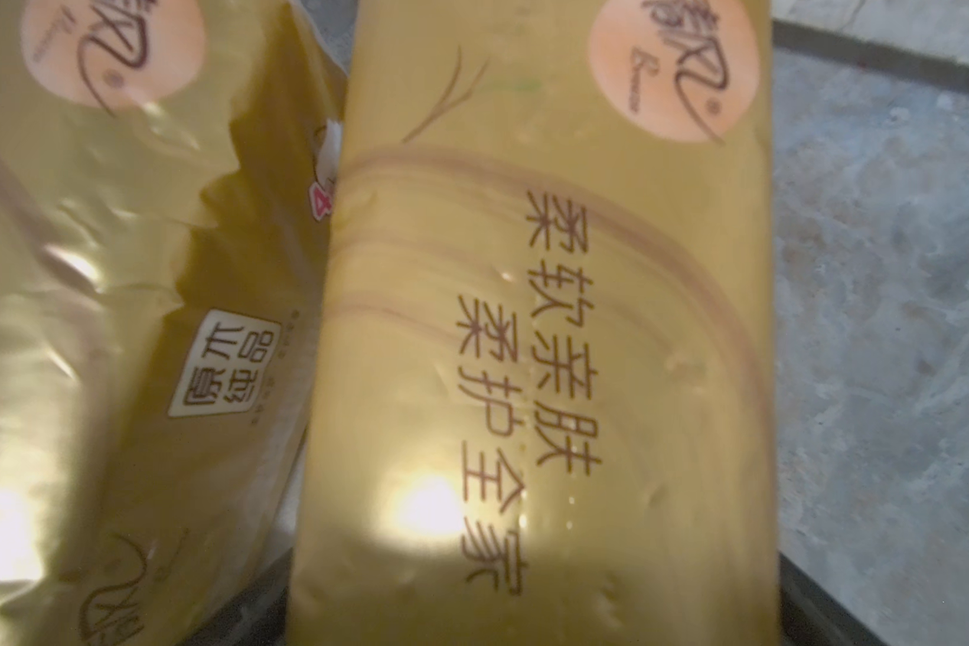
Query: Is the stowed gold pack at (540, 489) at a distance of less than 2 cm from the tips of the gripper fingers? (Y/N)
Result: N.
